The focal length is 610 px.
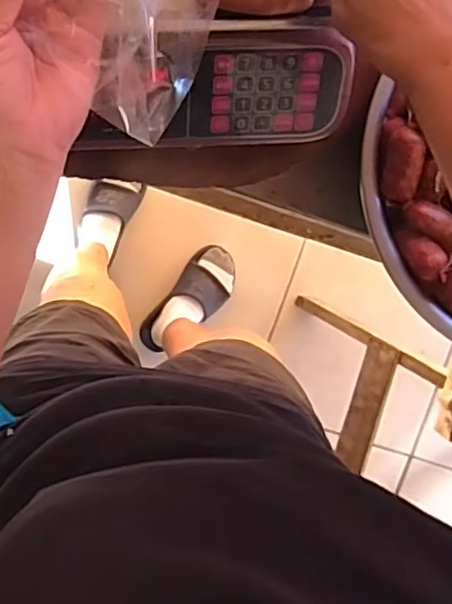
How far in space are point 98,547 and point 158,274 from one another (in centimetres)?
106.0

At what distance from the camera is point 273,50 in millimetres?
459

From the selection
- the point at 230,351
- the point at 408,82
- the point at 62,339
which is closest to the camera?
the point at 408,82

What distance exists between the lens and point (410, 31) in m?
0.352

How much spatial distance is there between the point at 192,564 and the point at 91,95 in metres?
0.227

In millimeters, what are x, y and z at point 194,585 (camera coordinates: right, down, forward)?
(-13, 99, 247)

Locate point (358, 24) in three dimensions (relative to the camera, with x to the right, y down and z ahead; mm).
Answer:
(83, -173, 365)

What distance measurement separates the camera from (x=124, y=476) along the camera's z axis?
299 millimetres

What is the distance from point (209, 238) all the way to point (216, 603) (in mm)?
1090

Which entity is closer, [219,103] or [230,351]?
[219,103]

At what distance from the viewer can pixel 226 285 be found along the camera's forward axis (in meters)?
1.304

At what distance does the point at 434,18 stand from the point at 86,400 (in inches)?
13.41

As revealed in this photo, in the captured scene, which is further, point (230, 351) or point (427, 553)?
point (230, 351)

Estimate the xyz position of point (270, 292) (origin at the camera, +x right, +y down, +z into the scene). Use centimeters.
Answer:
(9.0, -3.0, 135.1)

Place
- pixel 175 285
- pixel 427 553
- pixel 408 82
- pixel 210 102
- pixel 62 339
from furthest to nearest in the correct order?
pixel 175 285, pixel 62 339, pixel 210 102, pixel 408 82, pixel 427 553

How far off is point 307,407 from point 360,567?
40.4cm

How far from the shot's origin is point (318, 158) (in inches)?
25.90

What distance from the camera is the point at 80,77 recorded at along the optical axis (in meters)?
0.308

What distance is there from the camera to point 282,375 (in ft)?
2.379

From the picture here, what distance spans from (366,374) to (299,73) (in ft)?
2.709

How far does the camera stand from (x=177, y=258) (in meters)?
1.301

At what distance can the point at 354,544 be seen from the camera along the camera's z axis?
0.274 metres

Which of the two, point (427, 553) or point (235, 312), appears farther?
point (235, 312)
